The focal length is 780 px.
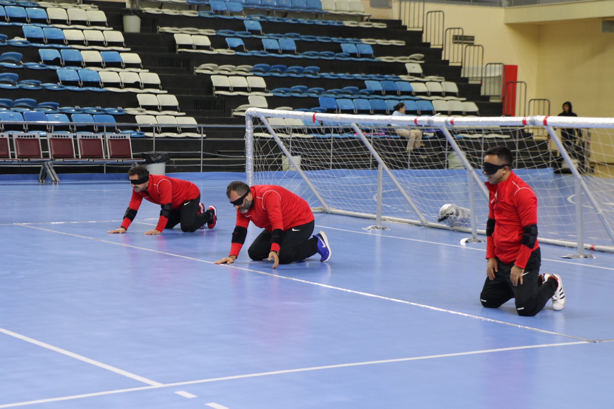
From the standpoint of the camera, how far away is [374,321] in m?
5.80

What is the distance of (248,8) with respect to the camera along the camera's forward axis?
26844mm

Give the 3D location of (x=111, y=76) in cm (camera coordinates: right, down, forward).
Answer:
(-520, -340, 2061)

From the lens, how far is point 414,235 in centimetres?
1091

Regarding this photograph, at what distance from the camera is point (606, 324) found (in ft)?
19.3

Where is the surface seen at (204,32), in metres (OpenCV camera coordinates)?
(-3.17, -5.30, 23.97)

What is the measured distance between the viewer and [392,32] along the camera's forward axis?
28.0 meters

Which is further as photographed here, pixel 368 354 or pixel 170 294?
pixel 170 294

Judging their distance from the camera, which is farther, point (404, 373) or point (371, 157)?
point (371, 157)

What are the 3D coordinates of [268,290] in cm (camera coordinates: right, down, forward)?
(-34, 76, 690)

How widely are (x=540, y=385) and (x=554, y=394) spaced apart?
0.52 ft

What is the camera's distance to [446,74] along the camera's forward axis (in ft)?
91.8

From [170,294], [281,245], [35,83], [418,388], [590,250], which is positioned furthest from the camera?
[35,83]

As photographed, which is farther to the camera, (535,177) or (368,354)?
(535,177)

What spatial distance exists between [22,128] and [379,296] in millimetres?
14124

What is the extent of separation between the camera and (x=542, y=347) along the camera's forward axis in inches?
203

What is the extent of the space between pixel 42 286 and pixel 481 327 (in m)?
3.77

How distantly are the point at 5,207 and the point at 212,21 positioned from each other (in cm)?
1347

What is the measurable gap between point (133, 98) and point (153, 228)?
415 inches

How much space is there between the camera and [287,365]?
15.2ft

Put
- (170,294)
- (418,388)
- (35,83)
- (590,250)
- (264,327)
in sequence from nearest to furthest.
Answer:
(418,388) < (264,327) < (170,294) < (590,250) < (35,83)

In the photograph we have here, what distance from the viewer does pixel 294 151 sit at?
20.4 m

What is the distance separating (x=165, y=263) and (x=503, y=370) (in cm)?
442
